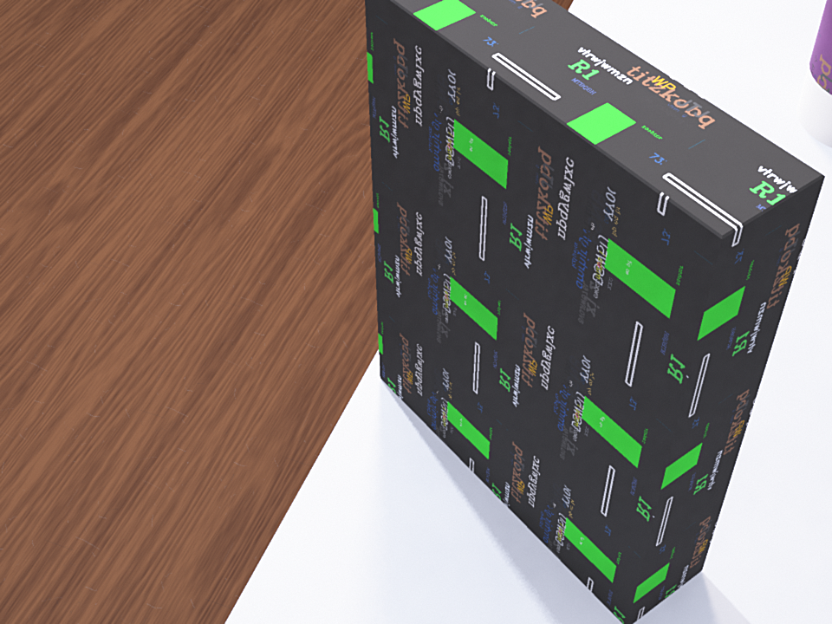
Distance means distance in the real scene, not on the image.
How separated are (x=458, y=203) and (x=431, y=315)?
0.300 feet

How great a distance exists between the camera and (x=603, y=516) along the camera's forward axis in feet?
1.865

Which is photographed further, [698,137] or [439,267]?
[439,267]

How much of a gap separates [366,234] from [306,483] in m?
1.474

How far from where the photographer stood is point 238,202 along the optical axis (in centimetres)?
218.0

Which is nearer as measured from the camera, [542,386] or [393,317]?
[542,386]

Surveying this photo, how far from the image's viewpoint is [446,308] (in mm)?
602

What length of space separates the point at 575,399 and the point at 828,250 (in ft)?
1.074

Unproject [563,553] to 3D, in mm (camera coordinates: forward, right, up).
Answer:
(621, 76, -124)

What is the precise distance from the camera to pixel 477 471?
66.2cm

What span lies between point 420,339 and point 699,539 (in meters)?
0.175

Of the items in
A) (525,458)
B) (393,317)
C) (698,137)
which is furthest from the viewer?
(393,317)

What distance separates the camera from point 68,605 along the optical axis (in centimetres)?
162.0

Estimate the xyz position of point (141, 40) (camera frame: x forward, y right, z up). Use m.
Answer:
(2.534, -0.573, 0.568)

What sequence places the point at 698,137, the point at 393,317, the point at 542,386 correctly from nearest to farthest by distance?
the point at 698,137 → the point at 542,386 → the point at 393,317

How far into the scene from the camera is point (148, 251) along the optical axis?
2092 millimetres

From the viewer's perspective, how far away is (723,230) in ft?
1.353

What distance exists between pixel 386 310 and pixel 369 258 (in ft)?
4.656

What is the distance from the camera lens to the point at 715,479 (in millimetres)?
553

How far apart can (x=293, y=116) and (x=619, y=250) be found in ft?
6.397

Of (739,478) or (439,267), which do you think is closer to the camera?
(439,267)

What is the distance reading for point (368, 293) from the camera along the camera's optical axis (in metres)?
2.020

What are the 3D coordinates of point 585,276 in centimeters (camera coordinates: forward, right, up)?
(48.8, 6.8, 1.4)
